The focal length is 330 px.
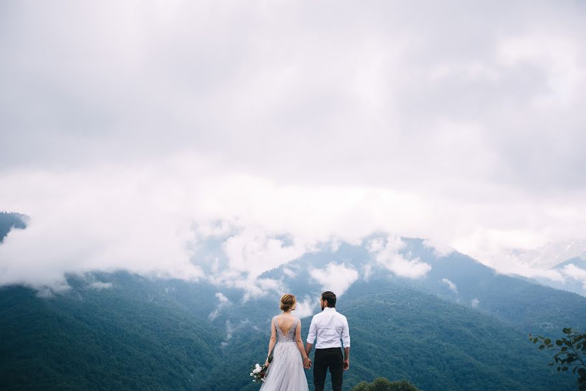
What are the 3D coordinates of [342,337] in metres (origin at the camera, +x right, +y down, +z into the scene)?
(1.31, 3.72, 8.72)

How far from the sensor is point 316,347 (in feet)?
28.4

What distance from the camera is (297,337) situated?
9516mm

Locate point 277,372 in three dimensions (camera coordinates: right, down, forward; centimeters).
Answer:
(-45, 516, 967)

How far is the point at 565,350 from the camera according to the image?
6047 millimetres

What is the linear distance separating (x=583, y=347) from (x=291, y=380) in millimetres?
7040

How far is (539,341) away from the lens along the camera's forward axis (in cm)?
642

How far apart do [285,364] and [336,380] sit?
1627 mm

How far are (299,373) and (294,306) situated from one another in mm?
2285

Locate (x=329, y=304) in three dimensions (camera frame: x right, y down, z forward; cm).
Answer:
(98, 295, 896)

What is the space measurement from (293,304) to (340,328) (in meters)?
1.39

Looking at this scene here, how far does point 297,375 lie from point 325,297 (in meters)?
2.71

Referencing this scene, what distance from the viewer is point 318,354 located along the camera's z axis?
27.6 feet

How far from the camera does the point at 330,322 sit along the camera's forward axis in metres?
8.72

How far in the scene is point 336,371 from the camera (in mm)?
8789

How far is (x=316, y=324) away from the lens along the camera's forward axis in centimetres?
875

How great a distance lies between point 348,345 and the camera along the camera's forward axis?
893cm
